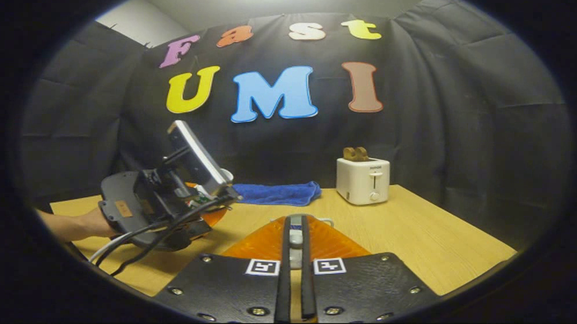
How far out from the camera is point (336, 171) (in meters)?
0.72

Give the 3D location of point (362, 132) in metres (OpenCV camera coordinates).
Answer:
(0.294, -0.131, 0.678)

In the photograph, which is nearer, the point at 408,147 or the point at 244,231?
the point at 244,231

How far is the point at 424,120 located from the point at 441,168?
22.2 centimetres

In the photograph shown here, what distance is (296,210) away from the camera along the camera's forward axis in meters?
0.52

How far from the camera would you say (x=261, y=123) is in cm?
73.1

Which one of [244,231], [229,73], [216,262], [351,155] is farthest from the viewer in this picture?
[229,73]

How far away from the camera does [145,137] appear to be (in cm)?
78.1

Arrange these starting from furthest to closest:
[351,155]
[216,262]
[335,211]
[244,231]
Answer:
[351,155] > [335,211] > [244,231] > [216,262]

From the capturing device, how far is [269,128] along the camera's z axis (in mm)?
727

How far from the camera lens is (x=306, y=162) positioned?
73.4 centimetres

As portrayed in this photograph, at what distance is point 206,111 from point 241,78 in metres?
0.24

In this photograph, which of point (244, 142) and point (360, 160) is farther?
point (244, 142)

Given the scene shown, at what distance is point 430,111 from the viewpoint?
0.53m

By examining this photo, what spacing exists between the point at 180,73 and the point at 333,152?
95.2 centimetres

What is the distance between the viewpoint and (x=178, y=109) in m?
0.78

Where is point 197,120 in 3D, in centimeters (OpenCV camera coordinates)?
(-43.6, -22.0, 77.9)

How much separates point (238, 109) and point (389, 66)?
712 millimetres

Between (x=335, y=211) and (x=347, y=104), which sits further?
(x=347, y=104)

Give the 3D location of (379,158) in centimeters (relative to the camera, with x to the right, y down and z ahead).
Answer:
(37.0, -1.3, 68.5)

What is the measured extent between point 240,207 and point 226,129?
0.41 m

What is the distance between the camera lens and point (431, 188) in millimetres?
548

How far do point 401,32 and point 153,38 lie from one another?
1988 millimetres
